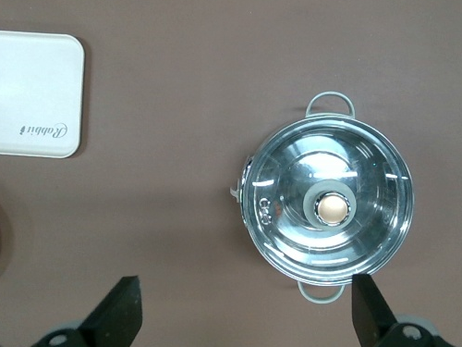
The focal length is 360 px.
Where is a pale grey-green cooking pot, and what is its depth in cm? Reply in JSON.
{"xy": [325, 204], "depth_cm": 45.1}
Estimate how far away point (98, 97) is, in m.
0.639
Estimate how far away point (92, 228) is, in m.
0.647
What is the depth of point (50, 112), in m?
0.637
